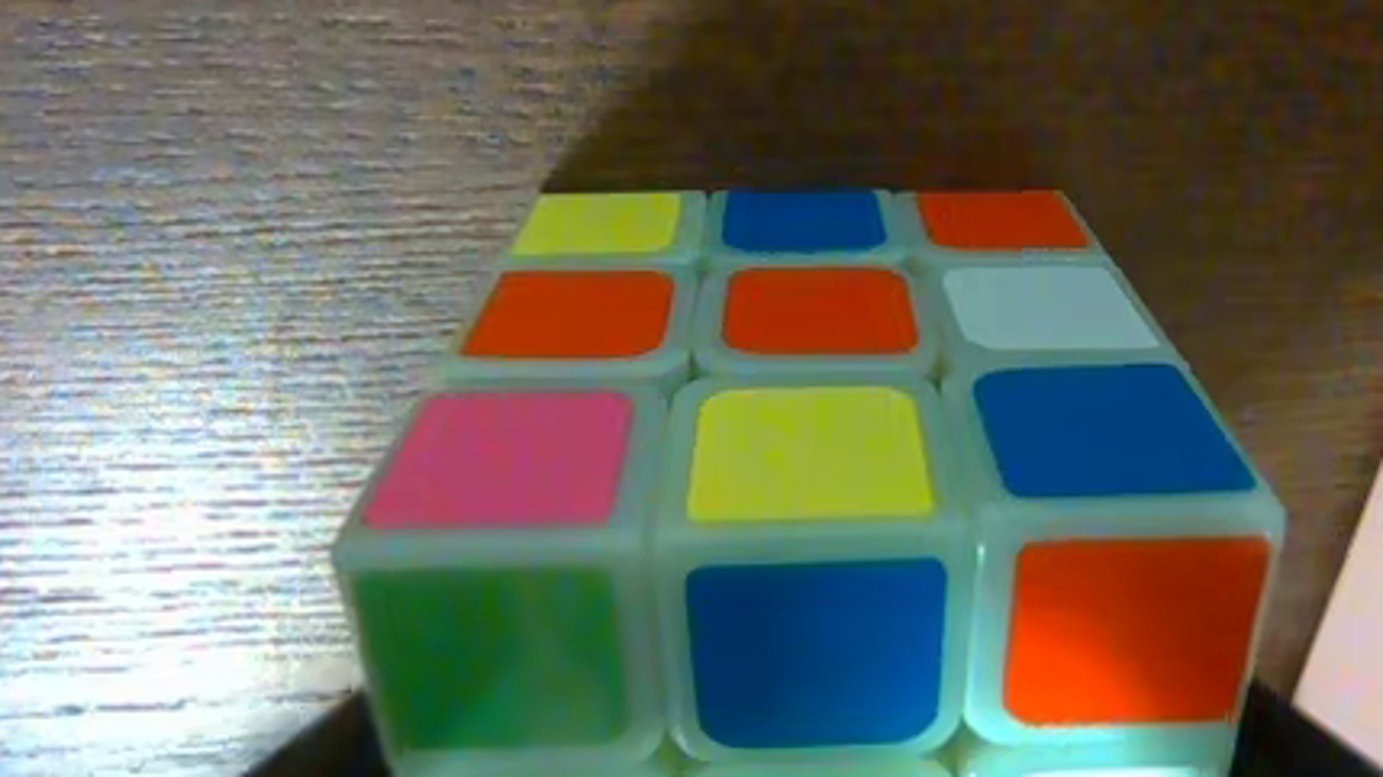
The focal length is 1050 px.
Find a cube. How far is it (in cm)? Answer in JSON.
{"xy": [810, 569], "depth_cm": 5.9}
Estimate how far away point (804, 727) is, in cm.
6.4
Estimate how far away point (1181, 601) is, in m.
0.061
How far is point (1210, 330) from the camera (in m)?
0.119
